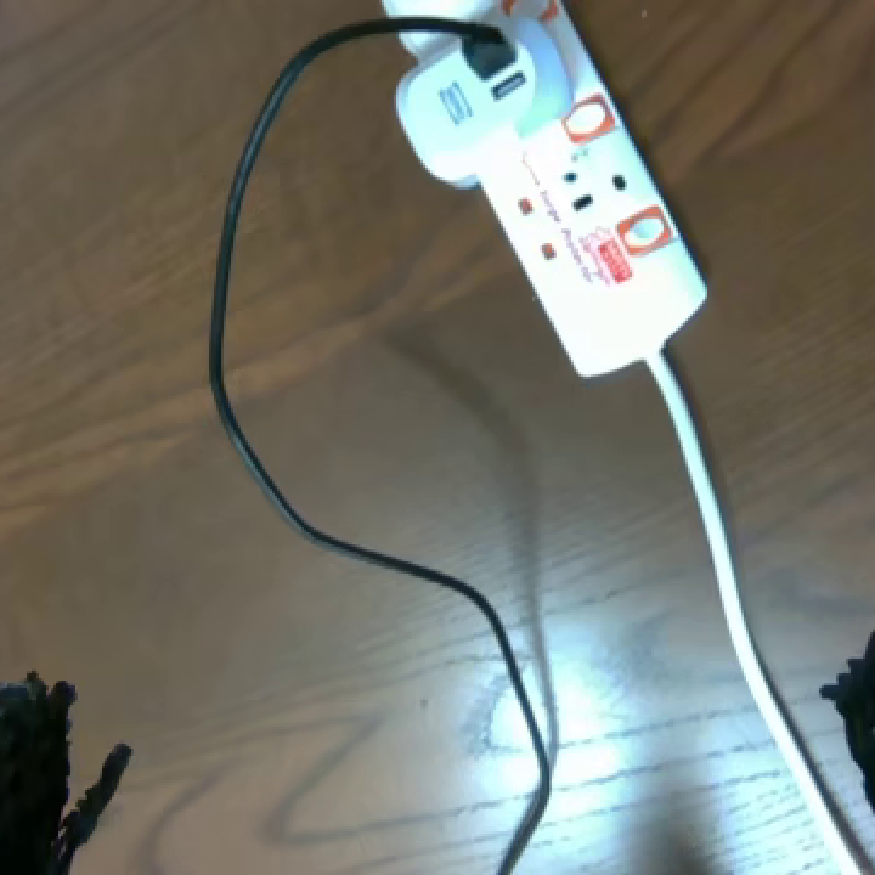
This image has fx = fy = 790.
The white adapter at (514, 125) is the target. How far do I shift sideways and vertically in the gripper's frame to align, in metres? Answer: 0.033 metres to the right and 0.053 metres up.
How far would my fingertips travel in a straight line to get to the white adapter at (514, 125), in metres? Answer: 0.276 metres.
